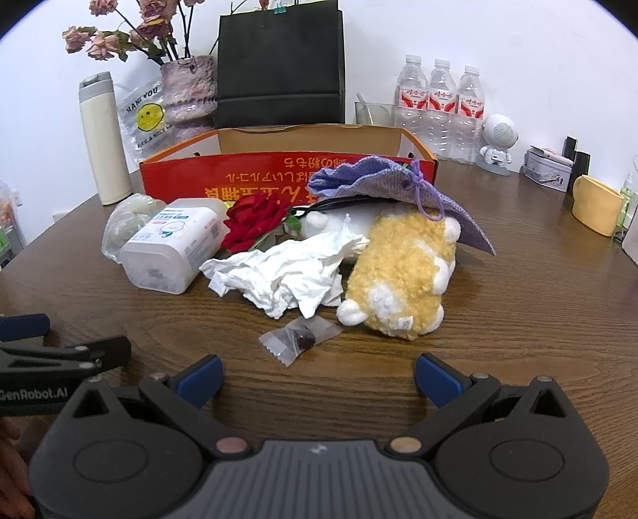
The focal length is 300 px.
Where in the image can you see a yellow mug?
(596, 204)

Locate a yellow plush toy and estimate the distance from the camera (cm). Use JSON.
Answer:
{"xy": [403, 272], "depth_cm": 14.9}

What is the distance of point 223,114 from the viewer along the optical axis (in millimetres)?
473

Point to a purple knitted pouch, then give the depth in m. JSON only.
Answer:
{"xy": [383, 184], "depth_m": 0.133}

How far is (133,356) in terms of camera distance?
15.8cm

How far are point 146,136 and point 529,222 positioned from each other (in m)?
0.827

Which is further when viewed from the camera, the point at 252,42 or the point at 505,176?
the point at 505,176

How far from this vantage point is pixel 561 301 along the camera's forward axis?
19.8cm

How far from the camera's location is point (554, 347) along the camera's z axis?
160 millimetres

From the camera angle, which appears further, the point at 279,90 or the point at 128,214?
the point at 279,90

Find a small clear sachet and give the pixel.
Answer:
(299, 339)

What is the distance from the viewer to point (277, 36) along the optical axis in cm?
37.0

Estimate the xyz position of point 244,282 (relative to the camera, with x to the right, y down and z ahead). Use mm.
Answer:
(-44, -3, 167)

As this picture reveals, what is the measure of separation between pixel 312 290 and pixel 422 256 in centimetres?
6.1

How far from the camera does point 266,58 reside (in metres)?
0.399

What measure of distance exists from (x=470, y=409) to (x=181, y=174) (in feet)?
1.022

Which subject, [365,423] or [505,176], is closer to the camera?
[365,423]

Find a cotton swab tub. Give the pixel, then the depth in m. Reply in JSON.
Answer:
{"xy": [172, 248], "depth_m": 0.184}

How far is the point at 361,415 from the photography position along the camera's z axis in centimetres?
13.5

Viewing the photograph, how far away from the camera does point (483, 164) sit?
1.651 feet

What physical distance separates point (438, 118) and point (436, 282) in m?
0.475

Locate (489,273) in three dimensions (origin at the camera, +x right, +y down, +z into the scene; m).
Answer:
(0.146, -0.013, 0.228)

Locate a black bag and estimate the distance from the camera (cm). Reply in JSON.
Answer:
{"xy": [279, 68], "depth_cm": 40.8}
